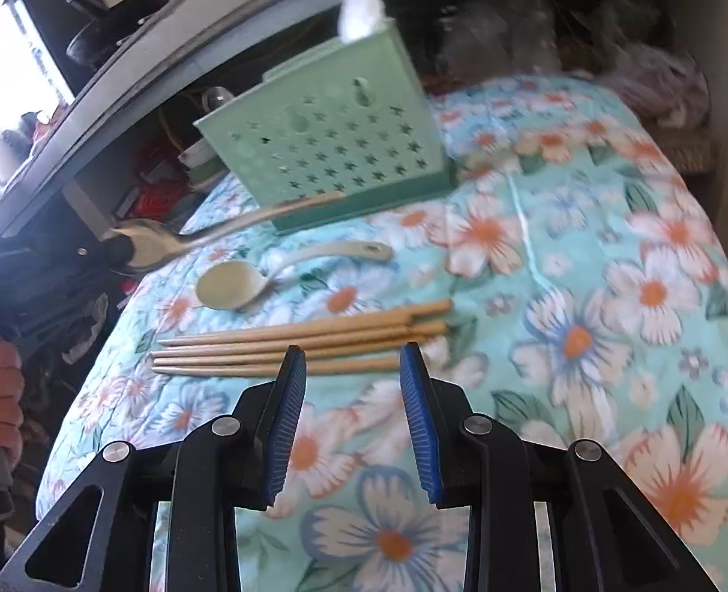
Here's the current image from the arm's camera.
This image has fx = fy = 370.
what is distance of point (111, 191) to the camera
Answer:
That's 77.7 centimetres.
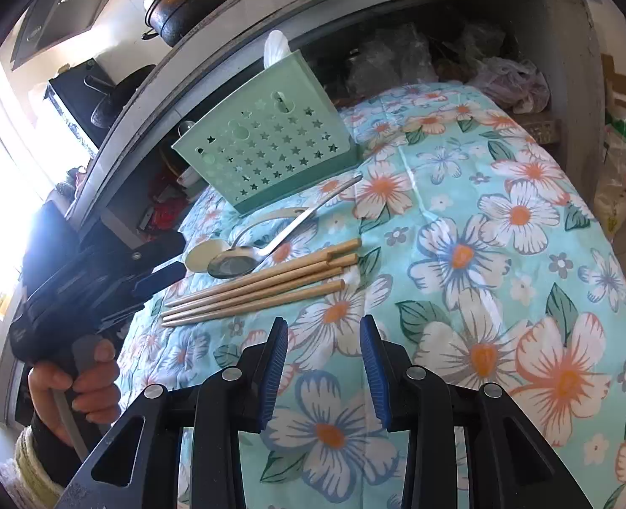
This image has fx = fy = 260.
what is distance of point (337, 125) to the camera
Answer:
That's 23.8 centimetres.
